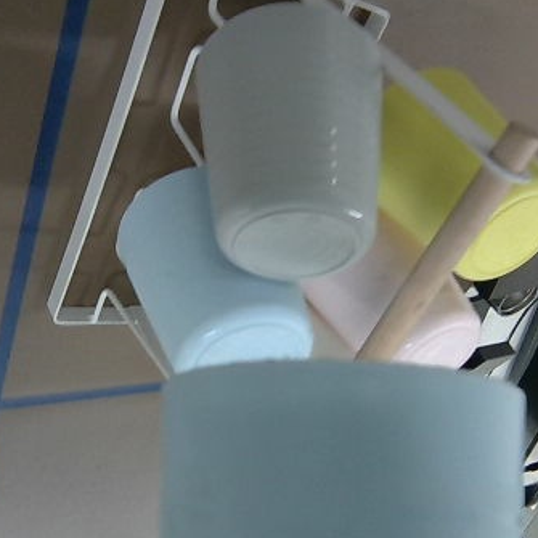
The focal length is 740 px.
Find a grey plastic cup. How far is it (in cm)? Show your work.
Position in the image: (285, 122)
Edge pixels: (203, 141), (379, 141)
Apparent size = 379 - 203 = 176 px
Actual size ~ 6.7 cm
Depth = focal length * actual size / apparent size = 740 * 6.7 / 176 = 28.2 cm
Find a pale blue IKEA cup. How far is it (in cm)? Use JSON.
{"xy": [344, 525], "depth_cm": 10.2}
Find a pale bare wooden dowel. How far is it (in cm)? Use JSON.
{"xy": [439, 259], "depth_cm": 28.4}
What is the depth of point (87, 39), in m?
0.34
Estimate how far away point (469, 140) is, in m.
0.27
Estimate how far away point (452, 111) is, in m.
0.28
